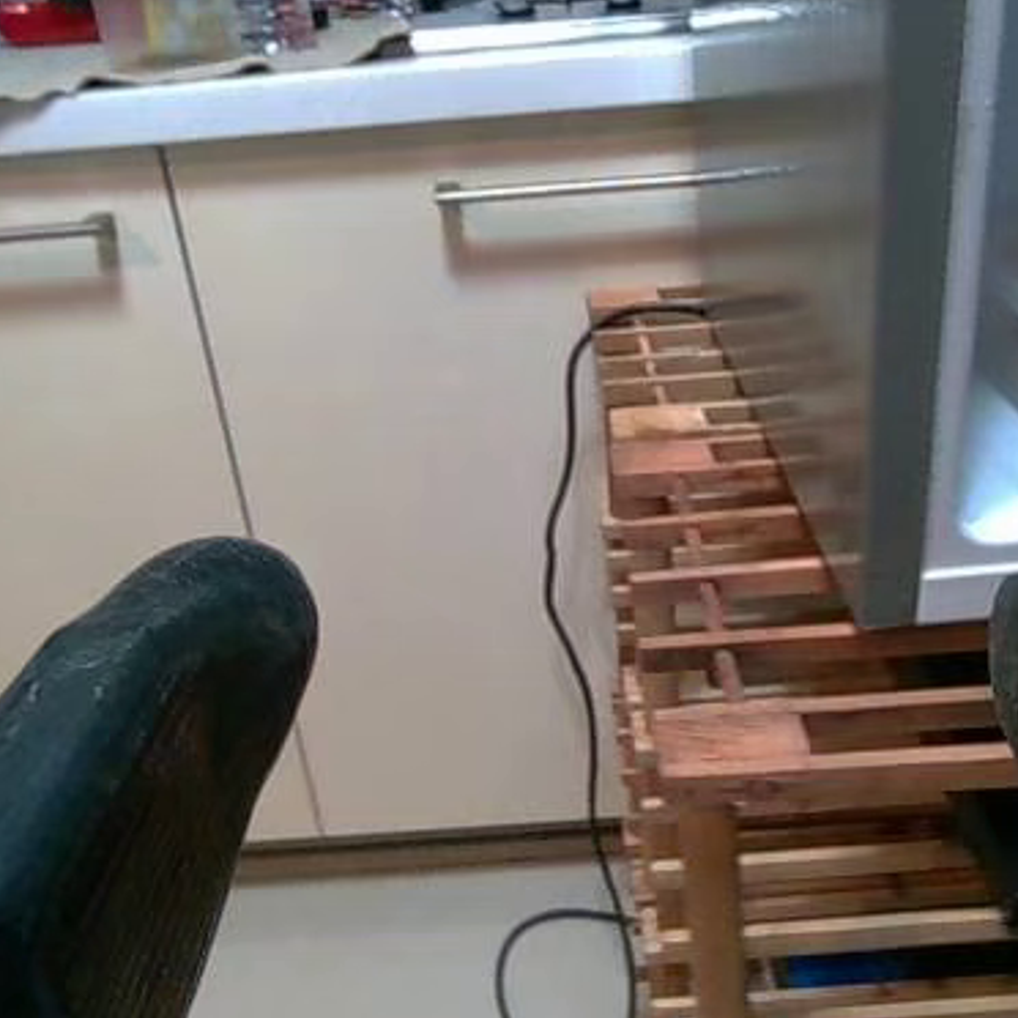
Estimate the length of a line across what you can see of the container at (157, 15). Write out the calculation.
Real size ≈ 9.4 cm
Endpoints: (99, 23), (232, 6)
Apparent size = √((232 − 99)² + (23 − 6)²) = 134 px
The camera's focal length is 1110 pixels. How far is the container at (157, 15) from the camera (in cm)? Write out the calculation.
Depth = focal length × real size / apparent size = 1110 × 9.4 / 134 = 77.9 cm
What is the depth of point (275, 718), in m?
0.094
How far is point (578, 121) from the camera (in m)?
0.752
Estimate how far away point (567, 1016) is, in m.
0.967
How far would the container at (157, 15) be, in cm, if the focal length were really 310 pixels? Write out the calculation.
Depth = focal length × real size / apparent size = 310 × 9.4 / 134 = 21.7 cm
